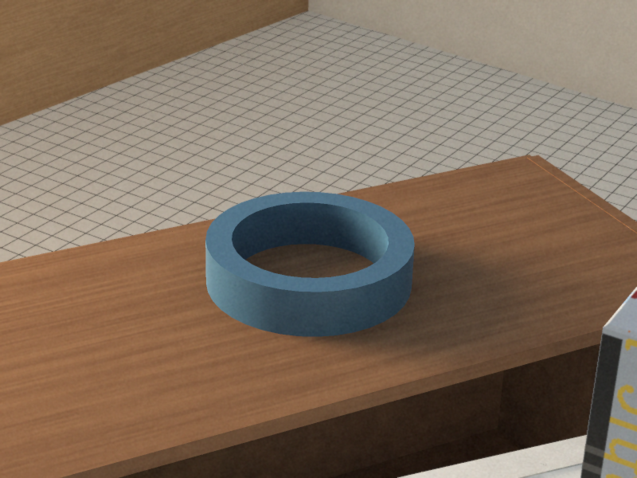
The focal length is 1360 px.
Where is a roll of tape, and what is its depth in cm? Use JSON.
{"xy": [309, 296], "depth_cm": 61.7}
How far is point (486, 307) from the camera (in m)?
0.65
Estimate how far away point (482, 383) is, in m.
0.87
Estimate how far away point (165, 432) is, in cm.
56.0
